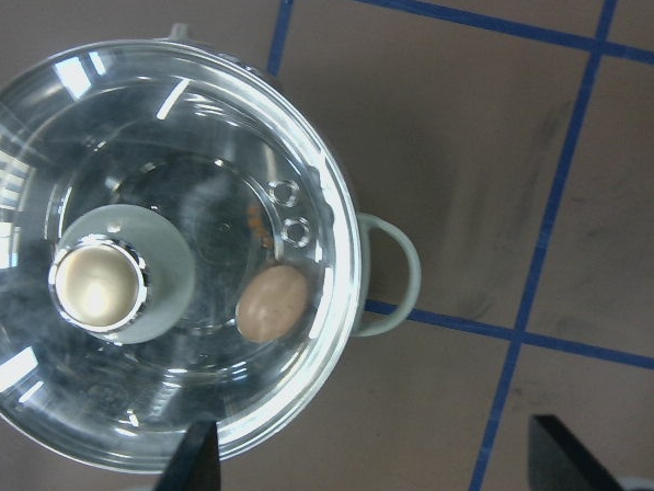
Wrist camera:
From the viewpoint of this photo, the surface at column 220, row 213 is 34.9 centimetres away.
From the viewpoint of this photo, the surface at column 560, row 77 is 38.2 centimetres away.
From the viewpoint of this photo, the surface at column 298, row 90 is 39.2 centimetres away.
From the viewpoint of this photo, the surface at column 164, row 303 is 25.7 centimetres away.
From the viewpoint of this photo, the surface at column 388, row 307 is 40.8 centimetres away.
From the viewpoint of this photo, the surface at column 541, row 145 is 38.8 centimetres away.
